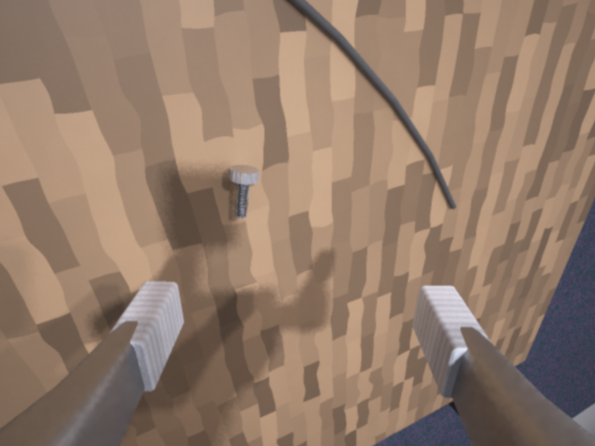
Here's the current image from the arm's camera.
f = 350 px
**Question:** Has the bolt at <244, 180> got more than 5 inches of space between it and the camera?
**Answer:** Yes

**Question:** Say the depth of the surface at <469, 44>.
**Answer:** 8.0 inches

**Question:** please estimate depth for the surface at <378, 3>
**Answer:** 6.7 inches

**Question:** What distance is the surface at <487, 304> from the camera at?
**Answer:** 14.1 inches

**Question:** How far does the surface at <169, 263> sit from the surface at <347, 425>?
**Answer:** 10.7 inches

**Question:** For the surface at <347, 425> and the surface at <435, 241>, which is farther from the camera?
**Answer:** The surface at <347, 425>

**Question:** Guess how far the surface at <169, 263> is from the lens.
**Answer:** 7.2 inches

